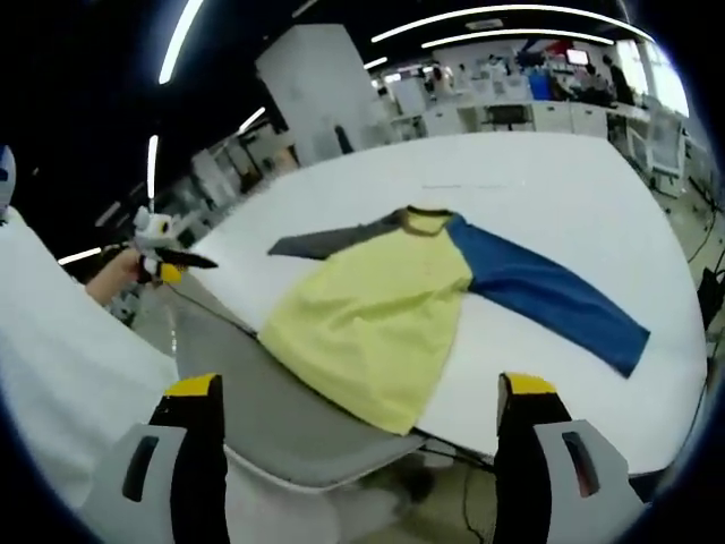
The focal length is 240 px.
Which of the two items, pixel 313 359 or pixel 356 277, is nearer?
pixel 313 359

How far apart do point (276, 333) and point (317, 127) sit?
10.554ft

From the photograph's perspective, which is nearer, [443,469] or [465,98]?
[443,469]

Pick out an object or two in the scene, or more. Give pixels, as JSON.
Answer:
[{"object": "grey chair seat", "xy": [266, 391]}]

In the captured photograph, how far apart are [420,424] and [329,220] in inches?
25.22

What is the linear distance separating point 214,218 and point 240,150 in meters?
1.619

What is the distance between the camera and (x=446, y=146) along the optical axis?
35.35 inches

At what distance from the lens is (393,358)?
30.2cm

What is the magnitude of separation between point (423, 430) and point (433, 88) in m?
5.161

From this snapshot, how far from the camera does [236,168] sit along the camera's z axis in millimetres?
4388

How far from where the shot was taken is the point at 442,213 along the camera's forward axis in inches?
19.77

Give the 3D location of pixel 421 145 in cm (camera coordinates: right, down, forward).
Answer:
(30.8, -62.0, 103.9)

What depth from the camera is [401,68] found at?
147.83 inches

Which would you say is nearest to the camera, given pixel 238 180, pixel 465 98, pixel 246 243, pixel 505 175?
pixel 505 175

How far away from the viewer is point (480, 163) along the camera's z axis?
0.655 metres

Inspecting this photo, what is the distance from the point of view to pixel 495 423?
0.193 m

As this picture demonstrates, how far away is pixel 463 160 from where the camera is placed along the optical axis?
0.720 m

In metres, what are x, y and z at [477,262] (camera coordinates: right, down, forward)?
(0.197, -0.016, 0.367)
